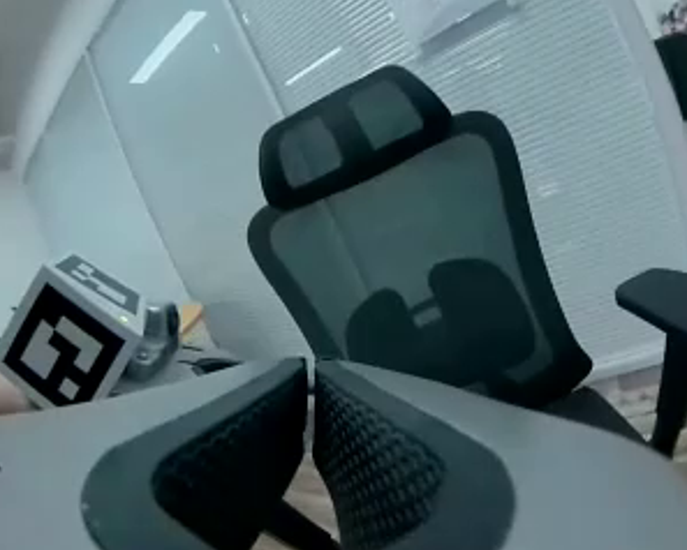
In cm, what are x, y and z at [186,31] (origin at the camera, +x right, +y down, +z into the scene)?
(-66.9, -101.3, 115.1)

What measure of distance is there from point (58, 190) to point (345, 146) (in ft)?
8.925

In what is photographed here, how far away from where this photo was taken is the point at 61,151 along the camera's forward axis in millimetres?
1937

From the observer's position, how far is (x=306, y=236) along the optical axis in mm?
662

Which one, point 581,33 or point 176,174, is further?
point 176,174

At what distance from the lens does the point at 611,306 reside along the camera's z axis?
1.003 metres

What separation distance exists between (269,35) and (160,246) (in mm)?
1293

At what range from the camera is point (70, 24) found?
54.01 inches

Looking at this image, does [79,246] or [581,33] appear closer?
[581,33]

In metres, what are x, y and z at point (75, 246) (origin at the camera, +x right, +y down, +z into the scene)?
(-2.122, -0.137, 2.342)

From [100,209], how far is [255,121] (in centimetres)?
146.5

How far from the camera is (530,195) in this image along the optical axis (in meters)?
0.963

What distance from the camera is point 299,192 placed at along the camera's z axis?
2.081 ft

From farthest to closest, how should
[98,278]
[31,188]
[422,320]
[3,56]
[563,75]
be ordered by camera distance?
[31,188] > [3,56] > [563,75] > [422,320] > [98,278]

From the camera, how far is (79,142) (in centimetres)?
178.6

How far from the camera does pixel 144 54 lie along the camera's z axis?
50.88 inches

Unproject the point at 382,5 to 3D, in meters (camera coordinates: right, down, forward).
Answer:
(0.137, -0.803, 0.854)

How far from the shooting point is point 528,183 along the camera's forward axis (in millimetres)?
950

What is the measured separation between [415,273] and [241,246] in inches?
42.73

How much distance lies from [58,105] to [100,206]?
2.650 ft

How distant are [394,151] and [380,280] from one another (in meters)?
0.237

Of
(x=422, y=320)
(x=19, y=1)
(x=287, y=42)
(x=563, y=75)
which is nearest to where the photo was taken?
(x=422, y=320)

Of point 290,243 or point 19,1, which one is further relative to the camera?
point 19,1
